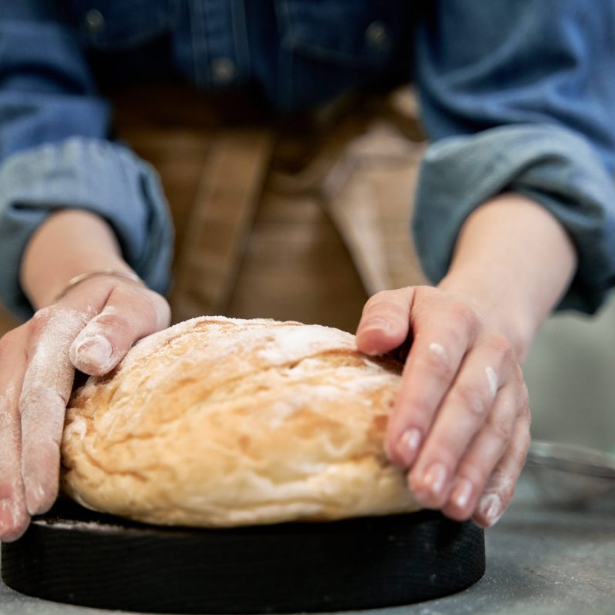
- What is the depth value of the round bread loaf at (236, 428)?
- 70.1 cm.
